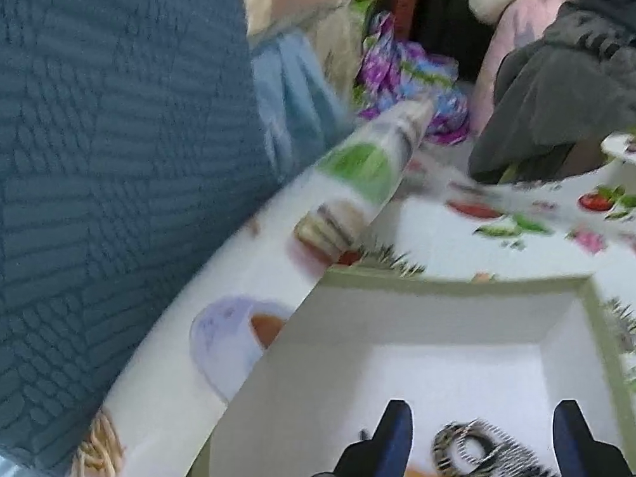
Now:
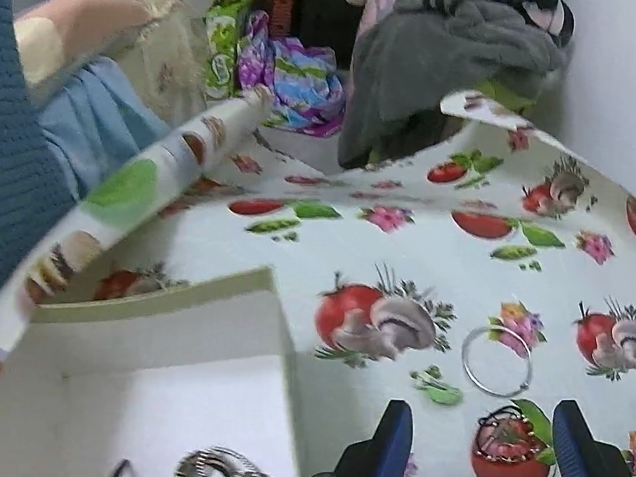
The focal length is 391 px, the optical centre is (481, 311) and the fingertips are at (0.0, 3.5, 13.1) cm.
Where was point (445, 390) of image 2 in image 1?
out of view
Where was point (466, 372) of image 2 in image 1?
out of view
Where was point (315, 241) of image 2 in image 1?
[536, 252]
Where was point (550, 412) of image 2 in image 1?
out of view
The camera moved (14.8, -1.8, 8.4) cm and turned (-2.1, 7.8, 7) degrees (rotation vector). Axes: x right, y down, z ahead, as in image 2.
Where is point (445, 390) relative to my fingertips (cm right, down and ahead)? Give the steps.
Same point in image 1: out of view, so can't triangulate
Estimated depth ≈ 30.0 cm
Right of the camera ≈ -2.9 cm
Down from the camera ≈ 6.2 cm
From the fingertips = (right, down, depth) - fingertips = (-2.9, 6.2, 30.0) - (0.0, 3.5, 13.1) = (-2.9, 2.7, 16.9) cm
Between the fingers? no
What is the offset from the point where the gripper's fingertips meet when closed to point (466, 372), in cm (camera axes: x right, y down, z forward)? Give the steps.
Same point in image 1: out of view, so can't triangulate
Estimated depth ≈ 31.7 cm
Right of the camera = (x - centre x) · depth / focal length = (466 - 481) · 31.7 / 391 = -1.2 cm
Down from the camera = (y - centre y) · depth / focal length = (372 - 311) · 31.7 / 391 = 4.9 cm
From the fingertips = (right, down, depth) - fingertips = (-1.2, 4.9, 31.7) - (0.0, 3.5, 13.1) = (-1.2, 1.4, 18.6) cm
Between the fingers? no
